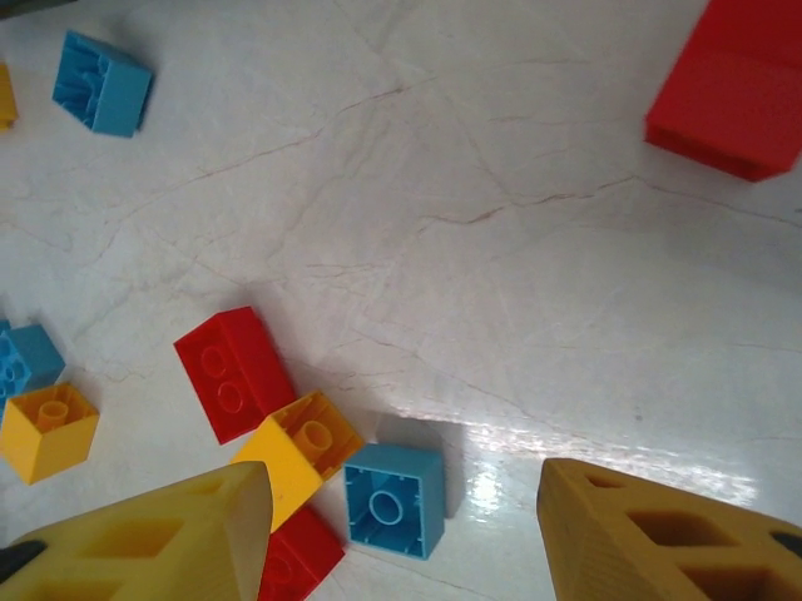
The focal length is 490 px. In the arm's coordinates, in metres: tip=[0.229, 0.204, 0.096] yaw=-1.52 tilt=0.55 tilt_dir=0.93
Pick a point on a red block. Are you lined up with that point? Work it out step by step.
Red block: at (733, 94)
Going straight down, the gripper lands at: (507, 376)
Error right in the image ≈ 0.055 m
Error up in the image ≈ 0.077 m
Image right, in the arm's axes = (cos(yaw), sin(yaw)) = (cos(-1.52), sin(-1.52)) = (0.051, -0.999)
Image up, in the arm's axes = (-sin(yaw), cos(yaw)) = (0.999, 0.051)
Move = error right × image right + error up × image up = 0.055 × (0.051, -0.999) + 0.077 × (0.999, 0.051) = (0.080, -0.051) m
Target = tip + move = (0.229, 0.204) + (0.080, -0.051) = (0.309, 0.153) m
Distance to move = √(0.080² + (-0.051)²) = 0.095 m
Lined up (within 0.02 m)? 0.095 ≥ 0.02, so no
